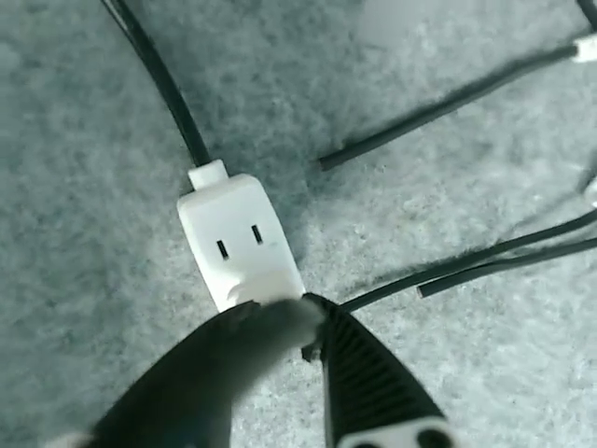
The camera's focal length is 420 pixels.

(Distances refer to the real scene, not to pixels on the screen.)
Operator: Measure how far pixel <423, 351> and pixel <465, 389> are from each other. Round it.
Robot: In the real scene, pixel <423, 351> and pixel <465, 389> are separated by 3 centimeters, point to point.
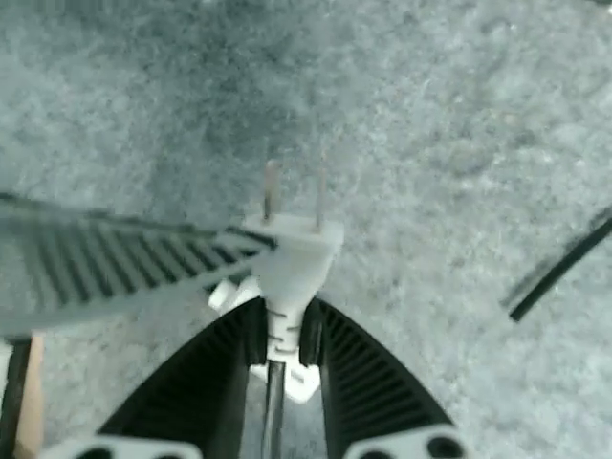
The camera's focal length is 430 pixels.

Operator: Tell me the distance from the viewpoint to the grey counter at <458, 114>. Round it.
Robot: The grey counter at <458, 114> lies at roughly 18 centimeters from the camera.
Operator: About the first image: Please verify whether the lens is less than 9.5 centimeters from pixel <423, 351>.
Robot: no
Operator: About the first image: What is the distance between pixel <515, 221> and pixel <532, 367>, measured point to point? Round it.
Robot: Pixel <532, 367> lies at a distance from pixel <515, 221> of about 6 centimeters.
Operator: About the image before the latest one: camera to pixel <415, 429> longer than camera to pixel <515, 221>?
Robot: no
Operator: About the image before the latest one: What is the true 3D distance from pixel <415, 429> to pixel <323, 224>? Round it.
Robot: The distance of pixel <415, 429> from pixel <323, 224> is about 8 centimeters.
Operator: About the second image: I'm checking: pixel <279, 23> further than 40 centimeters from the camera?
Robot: no
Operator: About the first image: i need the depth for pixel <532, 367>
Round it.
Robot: Pixel <532, 367> has a depth from the camera of 17 centimeters.
